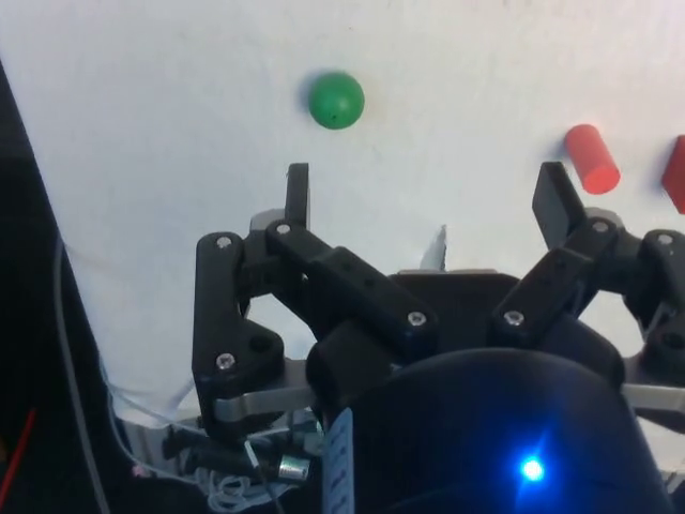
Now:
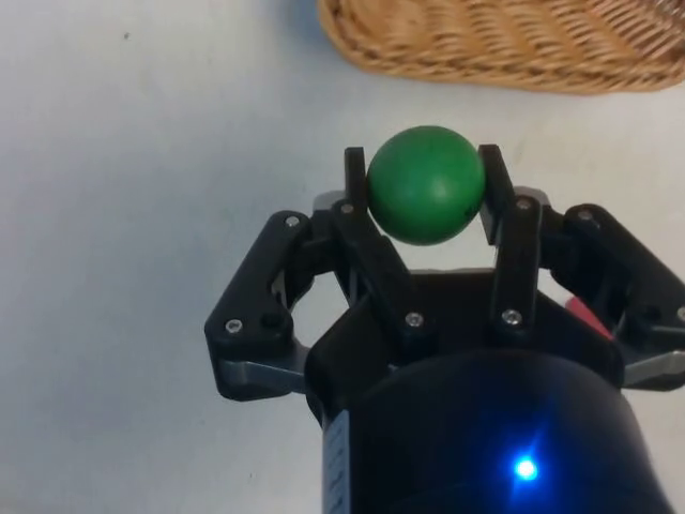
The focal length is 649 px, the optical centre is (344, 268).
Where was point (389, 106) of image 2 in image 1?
out of view
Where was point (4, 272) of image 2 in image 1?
[118, 95]
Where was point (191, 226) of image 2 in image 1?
[261, 61]
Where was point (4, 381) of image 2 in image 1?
[117, 186]
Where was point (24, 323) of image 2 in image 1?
[132, 139]
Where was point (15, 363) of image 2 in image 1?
[125, 171]
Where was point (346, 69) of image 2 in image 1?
out of view
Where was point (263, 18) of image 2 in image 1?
out of view
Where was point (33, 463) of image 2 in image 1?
[138, 254]
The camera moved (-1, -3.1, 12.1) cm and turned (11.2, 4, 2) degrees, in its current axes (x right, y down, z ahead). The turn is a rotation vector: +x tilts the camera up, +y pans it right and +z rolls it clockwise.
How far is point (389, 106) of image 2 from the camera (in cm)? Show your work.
Same point in image 1: out of view, so can't triangulate
Estimated depth ≈ 37.2 cm
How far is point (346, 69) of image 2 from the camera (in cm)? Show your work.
Same point in image 1: out of view, so can't triangulate
Estimated depth ≈ 35.9 cm
